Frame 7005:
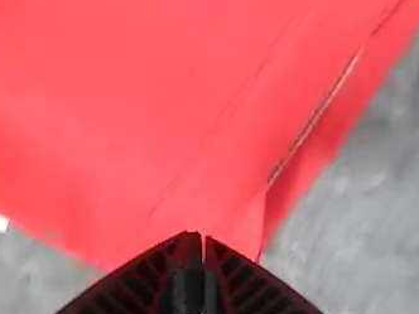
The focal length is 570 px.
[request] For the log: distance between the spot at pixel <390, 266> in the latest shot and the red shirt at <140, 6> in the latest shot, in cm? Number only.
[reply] 11.2
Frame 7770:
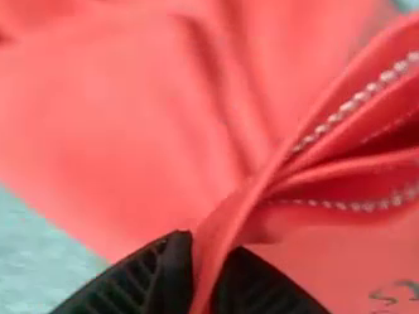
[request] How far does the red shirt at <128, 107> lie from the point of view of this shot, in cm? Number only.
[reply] 18.3
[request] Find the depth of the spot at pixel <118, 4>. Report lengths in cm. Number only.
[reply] 17.6
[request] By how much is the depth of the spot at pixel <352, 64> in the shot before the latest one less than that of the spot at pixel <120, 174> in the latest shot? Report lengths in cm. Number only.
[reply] 4.2
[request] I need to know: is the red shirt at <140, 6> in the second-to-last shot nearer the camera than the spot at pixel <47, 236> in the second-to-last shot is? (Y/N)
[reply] Y.
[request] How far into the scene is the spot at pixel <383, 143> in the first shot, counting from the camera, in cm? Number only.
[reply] 15.9
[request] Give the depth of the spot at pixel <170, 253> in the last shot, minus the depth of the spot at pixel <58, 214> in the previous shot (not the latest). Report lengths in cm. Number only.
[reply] -5.9
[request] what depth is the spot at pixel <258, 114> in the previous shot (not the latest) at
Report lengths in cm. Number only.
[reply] 15.9
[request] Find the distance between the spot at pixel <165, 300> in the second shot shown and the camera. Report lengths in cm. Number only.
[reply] 11.8
